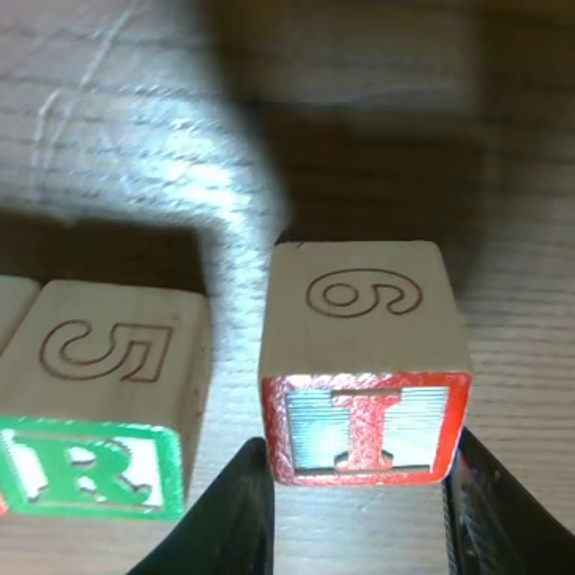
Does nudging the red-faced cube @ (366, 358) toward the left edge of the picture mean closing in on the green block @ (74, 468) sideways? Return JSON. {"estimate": "yes"}
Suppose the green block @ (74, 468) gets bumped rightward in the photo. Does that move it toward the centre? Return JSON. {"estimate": "yes"}
